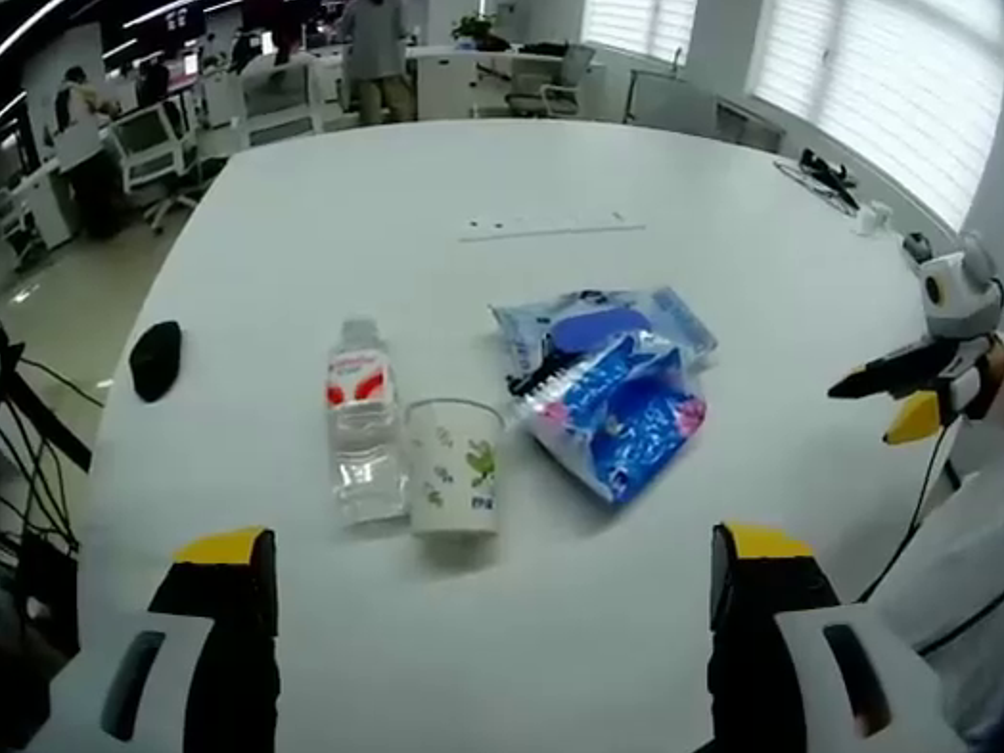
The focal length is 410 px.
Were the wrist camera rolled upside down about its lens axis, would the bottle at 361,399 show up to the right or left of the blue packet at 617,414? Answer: right
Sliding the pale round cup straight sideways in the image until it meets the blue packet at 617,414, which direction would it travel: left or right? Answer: right
